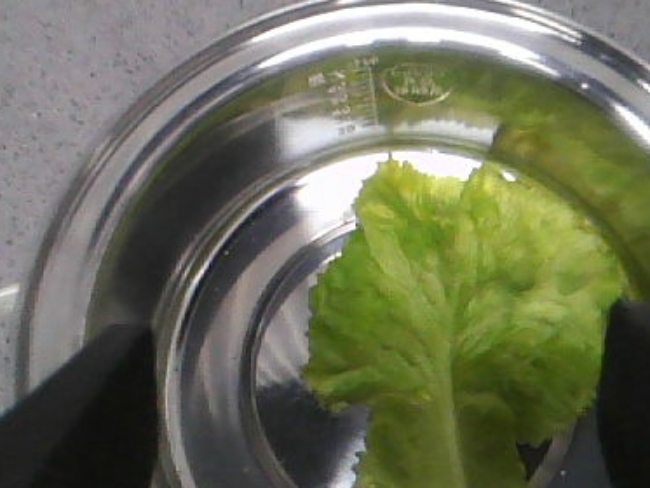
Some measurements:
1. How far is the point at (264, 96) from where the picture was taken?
0.323 m.
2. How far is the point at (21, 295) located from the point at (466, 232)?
0.162 m.
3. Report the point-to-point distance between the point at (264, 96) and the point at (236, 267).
0.076 m.
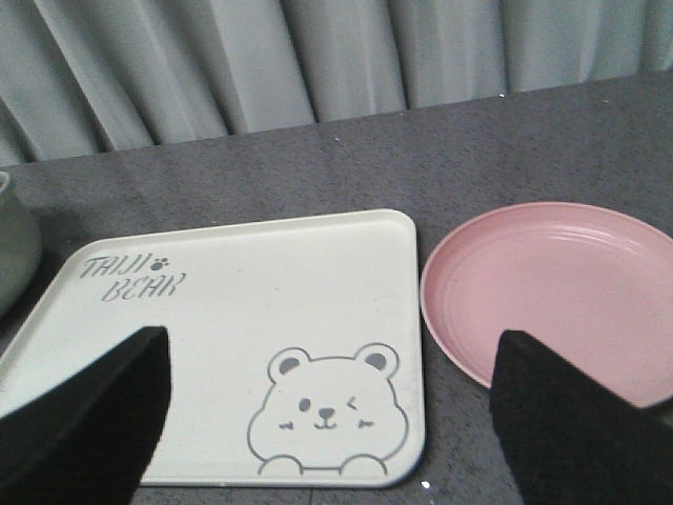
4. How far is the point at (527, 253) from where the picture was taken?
0.449 m.
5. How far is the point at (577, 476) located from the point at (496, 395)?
0.034 m.
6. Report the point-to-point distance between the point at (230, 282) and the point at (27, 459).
0.447 m.
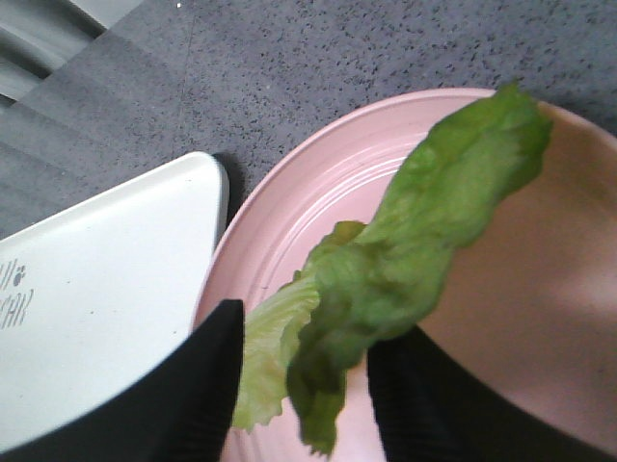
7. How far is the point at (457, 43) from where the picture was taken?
0.223 m.
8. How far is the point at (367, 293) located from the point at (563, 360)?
0.086 m.
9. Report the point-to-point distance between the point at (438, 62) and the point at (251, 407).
0.172 m.
